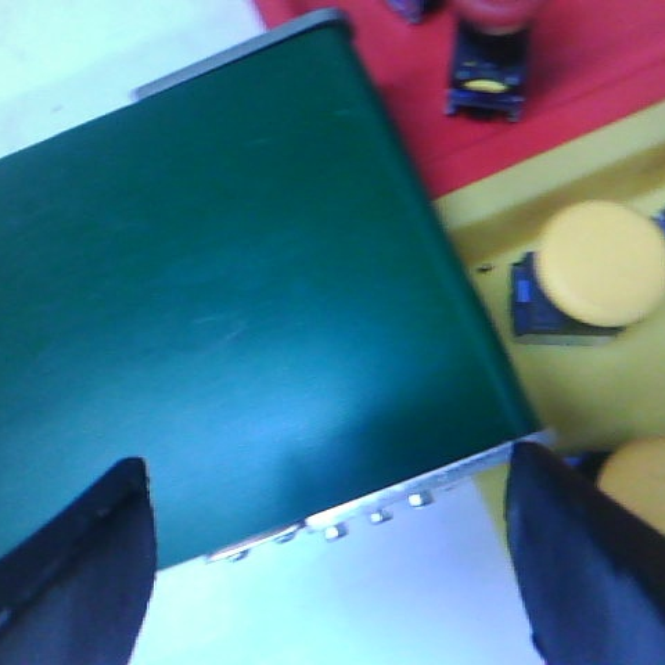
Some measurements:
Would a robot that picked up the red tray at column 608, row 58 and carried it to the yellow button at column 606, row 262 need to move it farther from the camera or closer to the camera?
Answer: closer
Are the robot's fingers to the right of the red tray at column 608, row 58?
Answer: Nope.
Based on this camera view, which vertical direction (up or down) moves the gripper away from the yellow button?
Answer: down
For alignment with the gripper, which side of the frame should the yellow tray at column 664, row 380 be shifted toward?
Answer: left
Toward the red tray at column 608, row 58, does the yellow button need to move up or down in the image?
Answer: up
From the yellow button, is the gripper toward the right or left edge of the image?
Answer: left
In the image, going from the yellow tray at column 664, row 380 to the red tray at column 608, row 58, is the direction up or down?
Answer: up
